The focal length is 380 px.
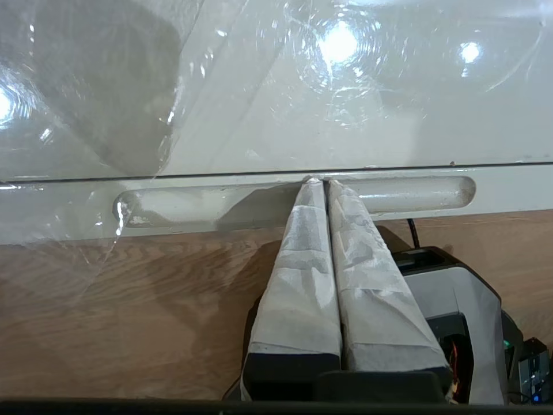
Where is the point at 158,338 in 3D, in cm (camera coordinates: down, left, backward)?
(29.2, 26.4, -84.5)

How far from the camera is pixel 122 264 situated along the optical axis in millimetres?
793

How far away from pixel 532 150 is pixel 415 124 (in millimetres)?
51

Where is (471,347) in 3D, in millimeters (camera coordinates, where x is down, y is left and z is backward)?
(252, -352, -652)

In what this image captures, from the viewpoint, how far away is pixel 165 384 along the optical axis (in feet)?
2.885

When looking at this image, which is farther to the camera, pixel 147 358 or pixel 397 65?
pixel 147 358

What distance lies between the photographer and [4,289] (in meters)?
0.780

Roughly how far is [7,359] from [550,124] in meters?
1.035

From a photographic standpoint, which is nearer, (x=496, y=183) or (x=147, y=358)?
(x=496, y=183)

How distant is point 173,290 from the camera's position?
2.684 feet

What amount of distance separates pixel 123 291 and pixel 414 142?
0.796 meters

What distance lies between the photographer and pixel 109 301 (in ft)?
2.668

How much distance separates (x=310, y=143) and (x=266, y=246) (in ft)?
2.260

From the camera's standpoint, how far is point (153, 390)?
87.9 cm

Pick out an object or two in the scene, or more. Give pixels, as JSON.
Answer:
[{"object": "long recessed handle", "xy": [289, 196]}]

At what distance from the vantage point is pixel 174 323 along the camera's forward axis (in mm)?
841

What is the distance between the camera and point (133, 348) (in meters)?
0.845
